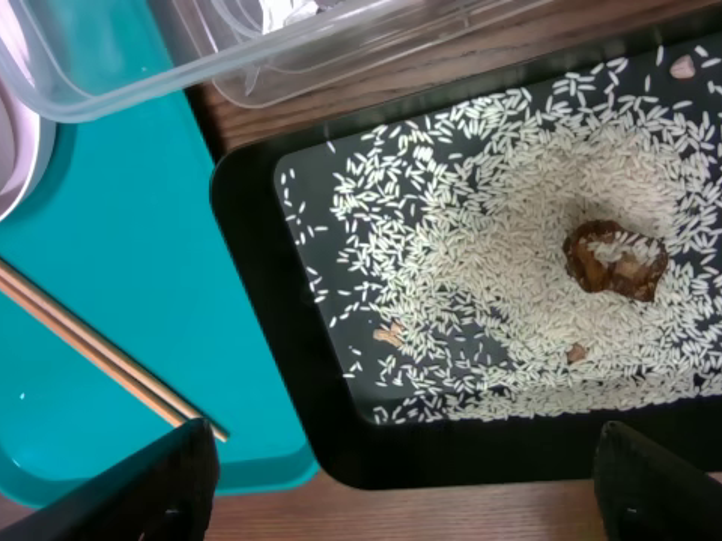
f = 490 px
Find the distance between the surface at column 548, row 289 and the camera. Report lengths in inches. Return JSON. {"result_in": 9.0}
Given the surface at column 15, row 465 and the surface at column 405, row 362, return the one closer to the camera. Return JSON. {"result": "surface at column 405, row 362"}
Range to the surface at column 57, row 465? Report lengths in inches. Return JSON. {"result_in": 15.5}
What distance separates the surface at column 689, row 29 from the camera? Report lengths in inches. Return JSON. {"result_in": 6.8}
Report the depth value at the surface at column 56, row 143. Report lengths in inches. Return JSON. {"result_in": 11.1}
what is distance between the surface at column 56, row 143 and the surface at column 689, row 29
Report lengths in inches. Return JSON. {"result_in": 12.3}
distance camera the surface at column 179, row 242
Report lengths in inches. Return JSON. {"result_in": 11.2}
